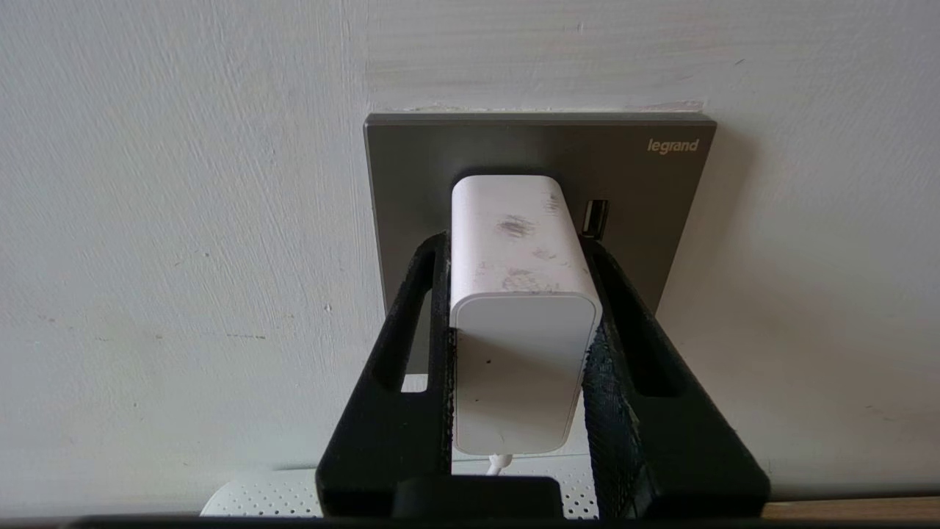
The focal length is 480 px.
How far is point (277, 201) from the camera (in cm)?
13.4
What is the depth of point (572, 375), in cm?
10.8
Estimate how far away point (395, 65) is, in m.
0.114
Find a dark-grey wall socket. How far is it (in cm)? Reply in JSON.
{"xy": [411, 168], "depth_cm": 12.1}
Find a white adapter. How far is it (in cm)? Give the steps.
Position in the image: (521, 294)
Endpoints: (450, 315), (601, 315)
Span in the image = 601 - 450 = 151 px
Real span ≈ 3.0 cm
Depth = focal length * real span / span in the image = 480 * 3.0 / 151 = 9.5 cm
